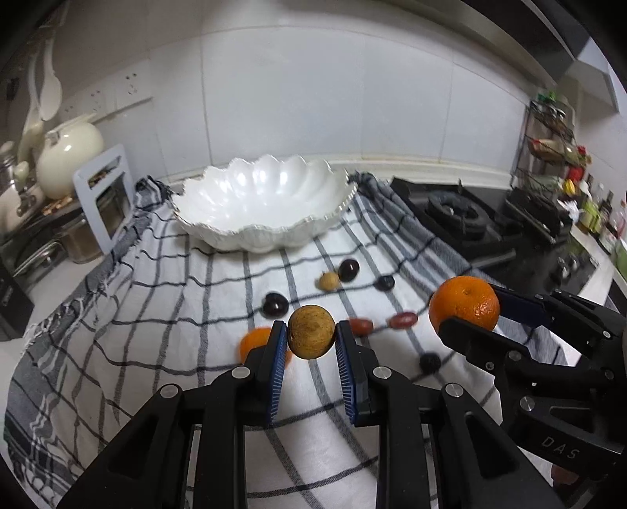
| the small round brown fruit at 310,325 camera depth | 11.3 centimeters. |
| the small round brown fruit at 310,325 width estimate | 2.3 centimeters. |
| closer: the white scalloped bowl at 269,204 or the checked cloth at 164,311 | The checked cloth. |
